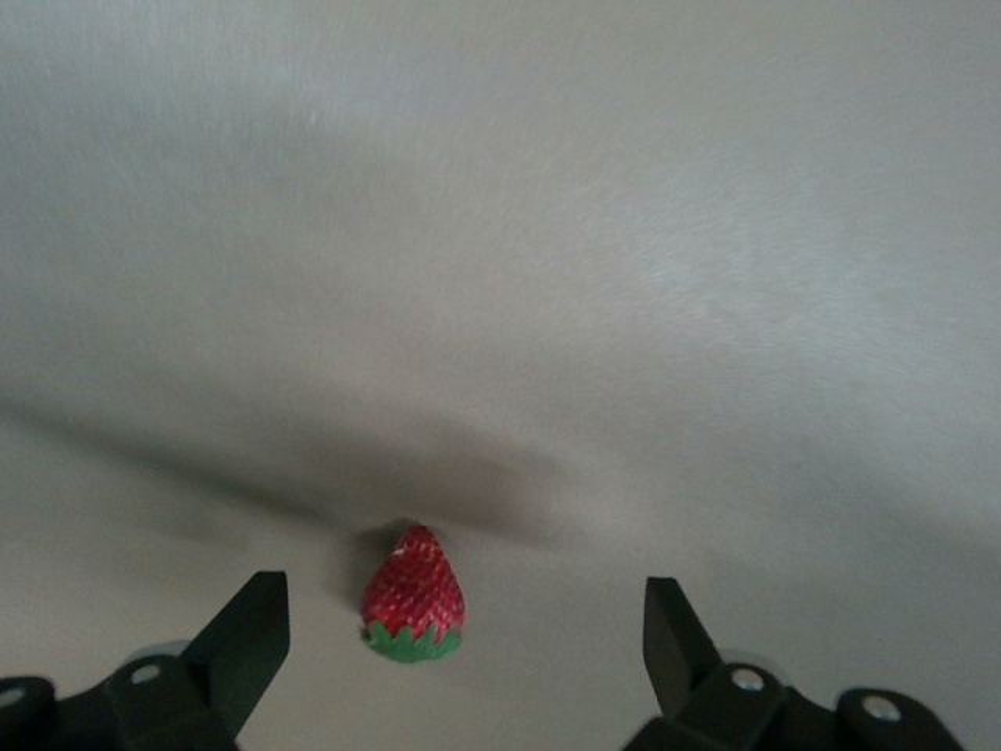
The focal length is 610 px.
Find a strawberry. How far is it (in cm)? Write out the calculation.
Pixel: (415, 598)
Endpoints: (412, 526), (412, 662)
Apparent size = 662 − 526 = 136 px
Physical size ≈ 3.7 cm
Distance = focal length × physical size / apparent size = 610 × 3.7 / 136 = 16.6 cm
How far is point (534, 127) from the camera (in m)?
0.158
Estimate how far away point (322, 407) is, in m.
0.173
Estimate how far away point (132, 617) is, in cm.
18.5
